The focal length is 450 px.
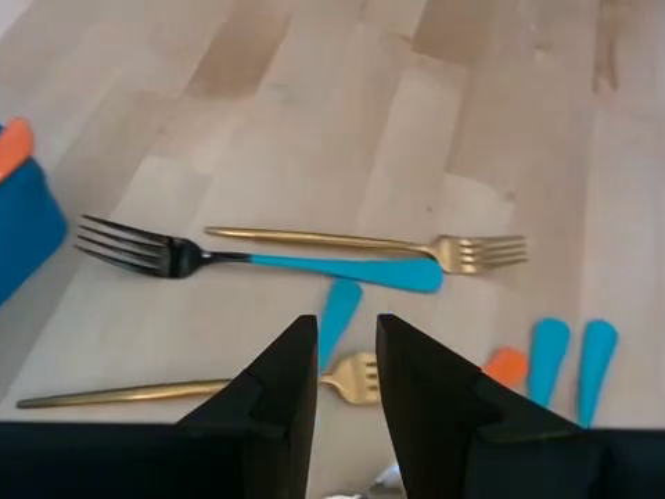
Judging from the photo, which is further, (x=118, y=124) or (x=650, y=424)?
(x=118, y=124)

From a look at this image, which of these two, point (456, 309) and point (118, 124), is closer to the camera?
point (456, 309)

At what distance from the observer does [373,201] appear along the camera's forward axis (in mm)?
286

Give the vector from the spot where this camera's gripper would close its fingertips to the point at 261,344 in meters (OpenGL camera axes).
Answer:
(-0.042, -0.031, -0.130)

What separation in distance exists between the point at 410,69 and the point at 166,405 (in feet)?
0.920

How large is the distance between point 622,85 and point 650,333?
0.650 ft

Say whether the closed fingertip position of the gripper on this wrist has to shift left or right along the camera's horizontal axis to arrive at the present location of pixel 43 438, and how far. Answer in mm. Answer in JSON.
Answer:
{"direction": "left", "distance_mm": 25}

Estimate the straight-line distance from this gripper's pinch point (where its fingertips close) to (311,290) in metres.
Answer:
0.147

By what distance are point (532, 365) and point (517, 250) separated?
71 mm

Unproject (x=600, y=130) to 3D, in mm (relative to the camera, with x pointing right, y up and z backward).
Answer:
(193, 85, -335)

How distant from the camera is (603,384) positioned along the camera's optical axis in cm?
25.5

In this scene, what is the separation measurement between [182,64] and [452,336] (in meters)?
0.259

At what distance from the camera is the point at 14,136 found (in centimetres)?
19.3

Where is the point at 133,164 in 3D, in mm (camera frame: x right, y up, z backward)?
(-126, 54, -276)

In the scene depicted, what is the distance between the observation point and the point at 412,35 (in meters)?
0.354

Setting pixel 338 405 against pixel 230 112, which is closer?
pixel 338 405

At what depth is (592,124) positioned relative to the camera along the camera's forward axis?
337 mm

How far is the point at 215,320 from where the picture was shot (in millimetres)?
242

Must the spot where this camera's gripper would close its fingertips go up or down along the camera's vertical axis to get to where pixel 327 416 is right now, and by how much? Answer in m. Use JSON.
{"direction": "down", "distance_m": 0.065}

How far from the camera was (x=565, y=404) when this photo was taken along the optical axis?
0.247 meters

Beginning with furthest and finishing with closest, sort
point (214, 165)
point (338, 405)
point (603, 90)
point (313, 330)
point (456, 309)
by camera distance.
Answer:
point (603, 90) > point (214, 165) > point (456, 309) > point (338, 405) > point (313, 330)

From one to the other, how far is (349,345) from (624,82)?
0.303 metres

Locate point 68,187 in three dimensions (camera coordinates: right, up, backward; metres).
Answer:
(-0.162, 0.038, -0.264)

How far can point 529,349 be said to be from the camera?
0.258m

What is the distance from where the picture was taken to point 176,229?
262 millimetres

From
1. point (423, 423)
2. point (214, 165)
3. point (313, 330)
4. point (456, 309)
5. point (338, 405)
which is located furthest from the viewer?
point (214, 165)

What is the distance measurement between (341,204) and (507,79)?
17.2 cm
